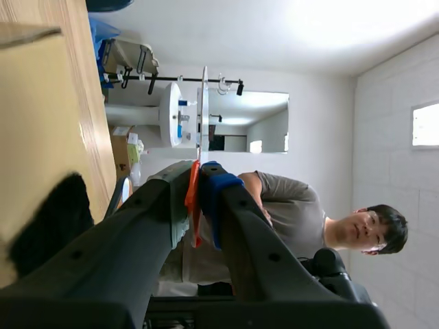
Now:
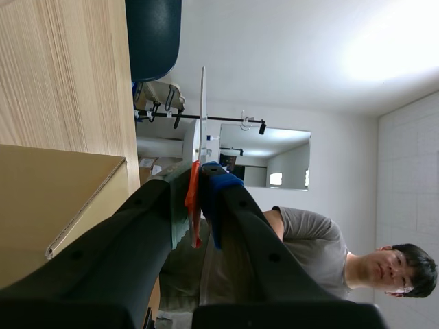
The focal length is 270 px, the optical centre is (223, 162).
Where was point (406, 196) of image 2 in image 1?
[380, 154]
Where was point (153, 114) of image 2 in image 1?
[125, 77]
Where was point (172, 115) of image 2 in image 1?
[145, 77]
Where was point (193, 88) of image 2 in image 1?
[166, 49]
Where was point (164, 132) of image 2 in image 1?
[138, 99]
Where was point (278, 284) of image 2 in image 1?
on the gripper
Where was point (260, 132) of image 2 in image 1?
[238, 93]
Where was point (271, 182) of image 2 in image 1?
[251, 150]
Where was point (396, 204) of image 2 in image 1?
[371, 162]
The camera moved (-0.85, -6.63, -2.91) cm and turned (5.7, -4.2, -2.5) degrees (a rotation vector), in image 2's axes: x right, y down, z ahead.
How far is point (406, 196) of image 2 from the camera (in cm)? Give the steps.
In image 1: (380, 154)
Lens distortion: small
Without the rotation = (380, 154) rotated by (-5.7, 4.2, 2.5) degrees = (408, 189)
Disparity in y = 189 - 196 = -7 px, too small to triangulate
Depth ≈ 211.0 cm
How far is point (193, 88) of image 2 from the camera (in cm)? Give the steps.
In image 1: (166, 49)
Lens distortion: small
Without the rotation = (166, 49) rotated by (-5.7, 4.2, 2.5) degrees = (192, 79)
Disparity in y = 79 - 88 = -9 px, too small to triangulate
Depth ≈ 226.7 cm
